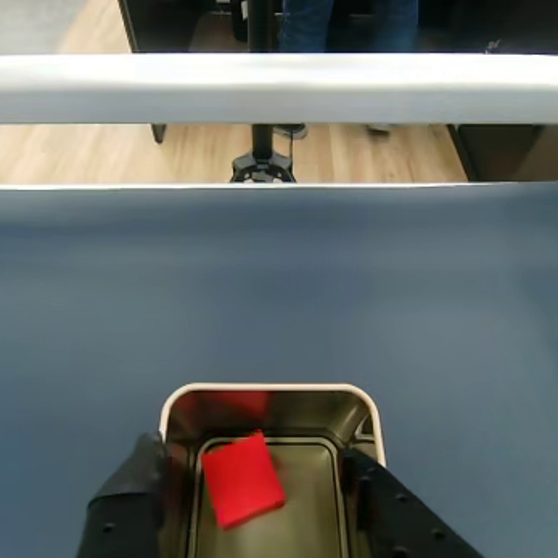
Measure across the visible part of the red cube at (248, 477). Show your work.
Real span ≈ 3.4 cm
Edges: (208, 493), (276, 468)
Apparent span = √((276 - 208)² + (493 - 468)²) = 72 px
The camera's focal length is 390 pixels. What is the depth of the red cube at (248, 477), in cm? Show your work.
Depth = focal length · real span / apparent span = 390 · 3.4 / 72 = 18.4 cm
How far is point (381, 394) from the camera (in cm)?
24.1
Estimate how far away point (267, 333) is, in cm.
26.0
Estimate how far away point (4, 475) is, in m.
0.217
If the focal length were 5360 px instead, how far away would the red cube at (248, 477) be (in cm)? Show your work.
Depth = focal length · real span / apparent span = 5360 · 3.4 / 72 = 253.1 cm
